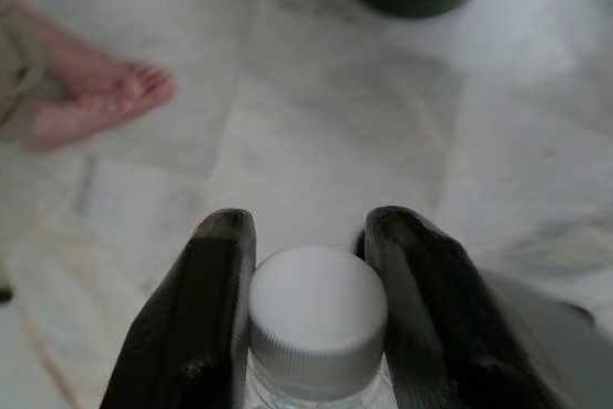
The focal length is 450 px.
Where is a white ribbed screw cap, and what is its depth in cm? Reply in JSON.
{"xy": [316, 314], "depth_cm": 7.9}
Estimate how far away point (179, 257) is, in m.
0.080
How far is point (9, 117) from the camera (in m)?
0.562
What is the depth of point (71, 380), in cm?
65.7
